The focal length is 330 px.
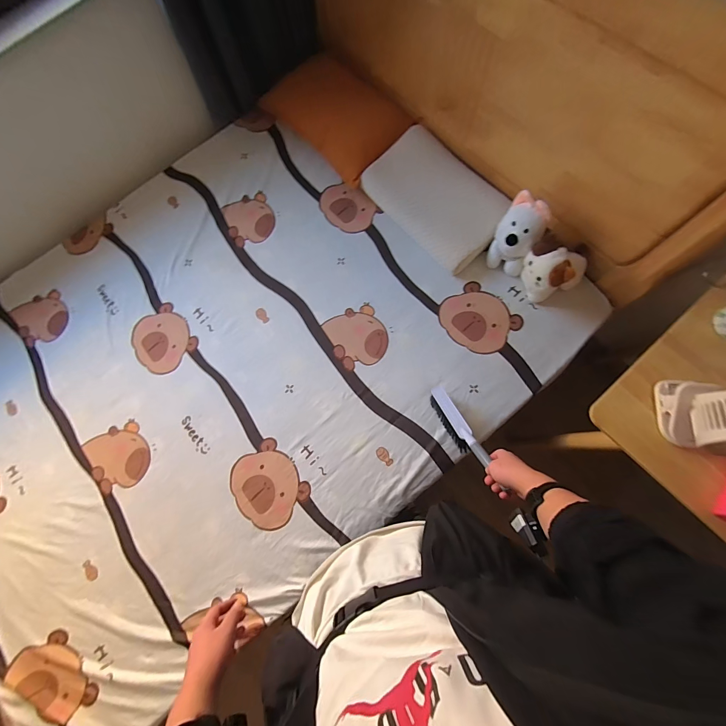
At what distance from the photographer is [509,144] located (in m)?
0.883

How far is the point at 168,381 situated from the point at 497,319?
40.54 inches

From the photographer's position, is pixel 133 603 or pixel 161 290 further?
pixel 161 290

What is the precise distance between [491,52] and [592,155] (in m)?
0.334

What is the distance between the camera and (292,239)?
112.6 cm

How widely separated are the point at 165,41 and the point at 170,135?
0.251m

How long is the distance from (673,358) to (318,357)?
33.81 inches

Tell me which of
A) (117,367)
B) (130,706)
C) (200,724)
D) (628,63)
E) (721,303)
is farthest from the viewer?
(117,367)

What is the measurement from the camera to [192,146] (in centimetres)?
121.4

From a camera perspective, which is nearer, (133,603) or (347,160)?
(133,603)

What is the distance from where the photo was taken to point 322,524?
89.0 cm

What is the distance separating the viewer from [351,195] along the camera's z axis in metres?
1.138

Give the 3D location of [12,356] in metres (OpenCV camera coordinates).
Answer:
(-1.133, -0.020, 1.066)

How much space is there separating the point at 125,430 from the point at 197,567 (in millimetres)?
454

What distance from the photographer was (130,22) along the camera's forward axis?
0.966 m

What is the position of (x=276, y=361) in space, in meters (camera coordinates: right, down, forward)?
(-0.269, -0.003, 1.028)

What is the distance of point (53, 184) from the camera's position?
1.119m

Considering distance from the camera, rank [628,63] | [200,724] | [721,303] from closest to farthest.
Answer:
[200,724], [628,63], [721,303]

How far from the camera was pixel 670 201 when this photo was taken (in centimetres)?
68.9

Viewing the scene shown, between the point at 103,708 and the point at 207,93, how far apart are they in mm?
1790

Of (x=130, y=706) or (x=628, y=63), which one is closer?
(x=628, y=63)

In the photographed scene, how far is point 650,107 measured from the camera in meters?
0.617

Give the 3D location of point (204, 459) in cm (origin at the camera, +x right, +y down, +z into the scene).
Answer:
(-46.2, 28.0, 96.0)
